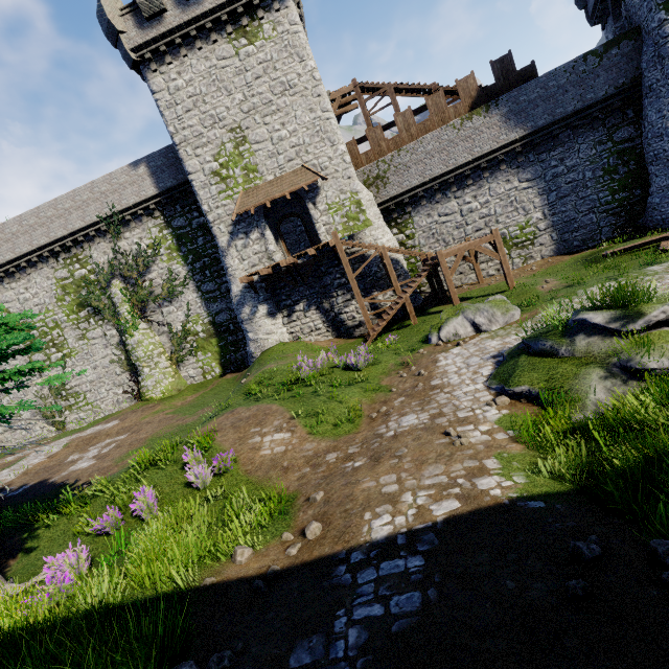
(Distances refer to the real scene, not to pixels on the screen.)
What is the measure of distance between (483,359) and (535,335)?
2.37 metres

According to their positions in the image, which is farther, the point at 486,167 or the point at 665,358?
the point at 486,167

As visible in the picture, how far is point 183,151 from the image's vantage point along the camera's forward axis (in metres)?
20.7

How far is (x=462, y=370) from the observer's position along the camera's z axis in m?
10.7

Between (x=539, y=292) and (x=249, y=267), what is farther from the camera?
(x=249, y=267)

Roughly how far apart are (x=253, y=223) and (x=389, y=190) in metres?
9.28

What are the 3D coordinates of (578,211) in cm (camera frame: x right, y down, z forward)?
(1481, -745, 2030)

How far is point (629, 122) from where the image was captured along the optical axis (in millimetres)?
18625

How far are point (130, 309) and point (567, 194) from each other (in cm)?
3047

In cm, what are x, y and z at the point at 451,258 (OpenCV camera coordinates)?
(799, -520, 2294)

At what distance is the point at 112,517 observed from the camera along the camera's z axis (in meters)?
7.65

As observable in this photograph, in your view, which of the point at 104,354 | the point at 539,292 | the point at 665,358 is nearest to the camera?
the point at 665,358

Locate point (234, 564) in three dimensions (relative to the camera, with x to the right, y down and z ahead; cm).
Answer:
(-149, 343, 498)

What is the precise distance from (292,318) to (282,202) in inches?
298

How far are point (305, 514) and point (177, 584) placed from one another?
7.33ft

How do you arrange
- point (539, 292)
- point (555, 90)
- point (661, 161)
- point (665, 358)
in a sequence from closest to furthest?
point (665, 358) < point (539, 292) < point (661, 161) < point (555, 90)

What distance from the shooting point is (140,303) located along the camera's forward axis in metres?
25.1

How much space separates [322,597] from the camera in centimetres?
388

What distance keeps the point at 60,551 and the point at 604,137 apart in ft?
96.8

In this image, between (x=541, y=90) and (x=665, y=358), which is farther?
(x=541, y=90)

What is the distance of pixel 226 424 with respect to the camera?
11.4 meters

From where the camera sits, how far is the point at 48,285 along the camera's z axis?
25531 mm

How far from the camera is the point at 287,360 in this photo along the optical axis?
1805 centimetres
